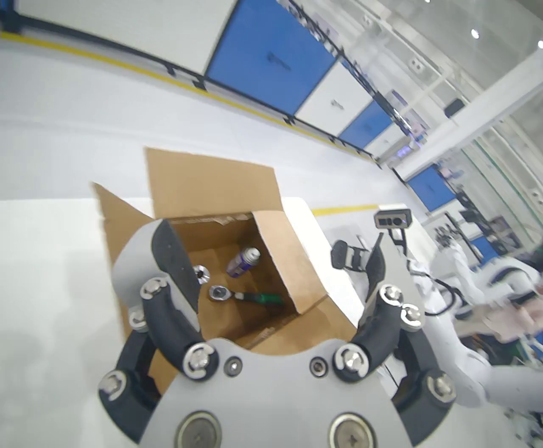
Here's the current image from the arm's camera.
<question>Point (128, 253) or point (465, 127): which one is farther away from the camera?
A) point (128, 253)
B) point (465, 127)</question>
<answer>B</answer>
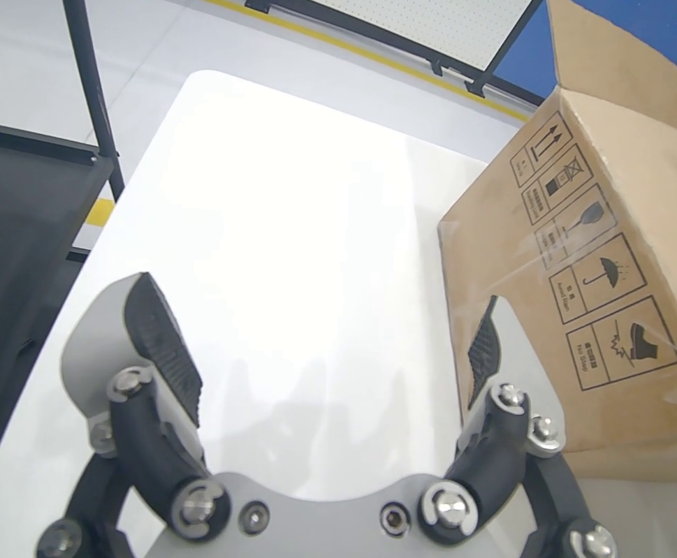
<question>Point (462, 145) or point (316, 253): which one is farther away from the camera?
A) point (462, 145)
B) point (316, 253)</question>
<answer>A</answer>
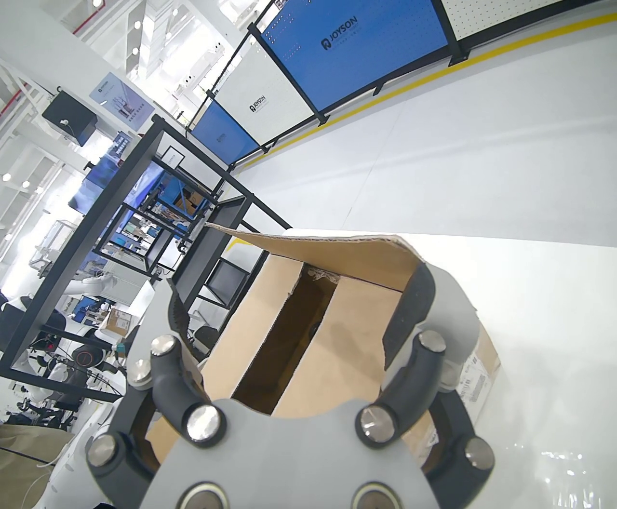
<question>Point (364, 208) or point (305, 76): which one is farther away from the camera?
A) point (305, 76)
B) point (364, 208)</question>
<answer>A</answer>
